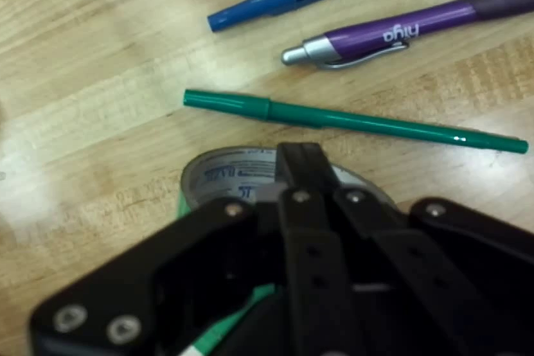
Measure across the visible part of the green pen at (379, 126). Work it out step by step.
Physical size ≈ 15.5 cm
Opposite edges: (183, 96), (527, 150)
Apparent size = √((527 - 183)² + (150 - 96)²) = 348 px
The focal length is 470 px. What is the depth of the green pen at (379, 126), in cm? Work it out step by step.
Distance from the camera = focal length × physical size / apparent size = 470 × 15.5 / 348 = 20.9 cm
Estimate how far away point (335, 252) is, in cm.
9.6
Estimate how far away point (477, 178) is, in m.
0.22
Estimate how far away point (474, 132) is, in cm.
21.2
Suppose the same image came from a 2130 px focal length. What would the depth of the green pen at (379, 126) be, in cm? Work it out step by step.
Distance from the camera = focal length × physical size / apparent size = 2130 × 15.5 / 348 = 94.9 cm
